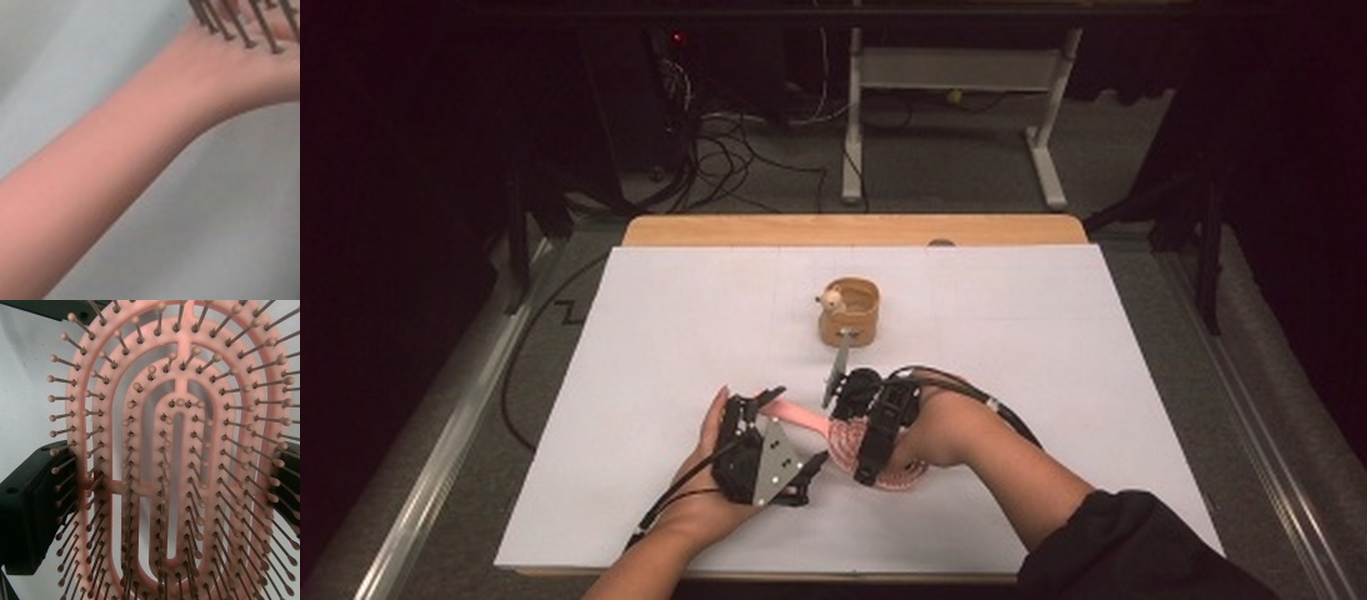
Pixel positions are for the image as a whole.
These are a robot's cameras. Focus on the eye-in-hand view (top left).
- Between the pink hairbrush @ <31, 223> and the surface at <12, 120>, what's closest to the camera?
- The pink hairbrush @ <31, 223>.
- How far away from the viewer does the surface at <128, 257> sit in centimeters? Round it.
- 15 centimetres.
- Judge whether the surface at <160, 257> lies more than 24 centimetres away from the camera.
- Nope.
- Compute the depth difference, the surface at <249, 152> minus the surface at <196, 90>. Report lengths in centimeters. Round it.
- 6 centimetres.
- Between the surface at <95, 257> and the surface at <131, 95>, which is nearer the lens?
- The surface at <131, 95>.
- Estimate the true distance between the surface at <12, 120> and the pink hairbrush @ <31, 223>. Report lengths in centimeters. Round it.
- 12 centimetres.
